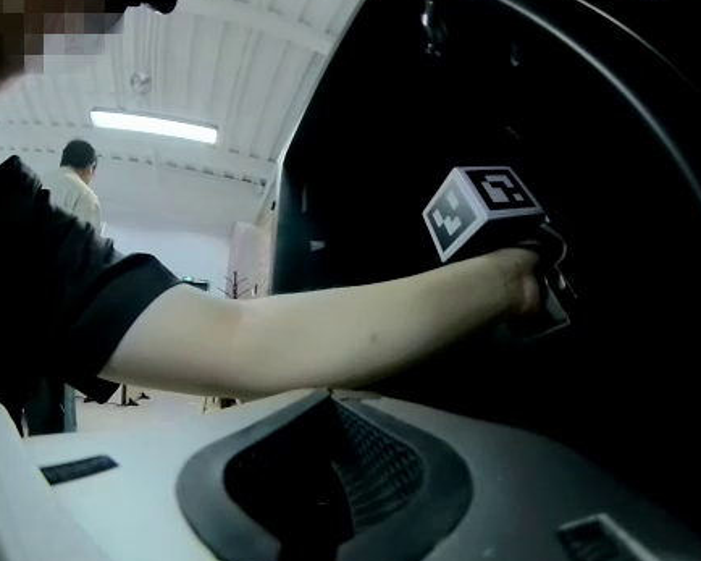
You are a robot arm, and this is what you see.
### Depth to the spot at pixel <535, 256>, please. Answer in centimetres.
19.3 cm

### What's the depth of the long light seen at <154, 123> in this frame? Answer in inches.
54.3 in

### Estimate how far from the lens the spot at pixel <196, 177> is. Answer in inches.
98.7 in

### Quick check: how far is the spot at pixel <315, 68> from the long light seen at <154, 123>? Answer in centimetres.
139.6 cm

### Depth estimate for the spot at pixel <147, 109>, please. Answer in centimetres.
155.4 cm

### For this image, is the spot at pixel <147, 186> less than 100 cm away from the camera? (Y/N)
N

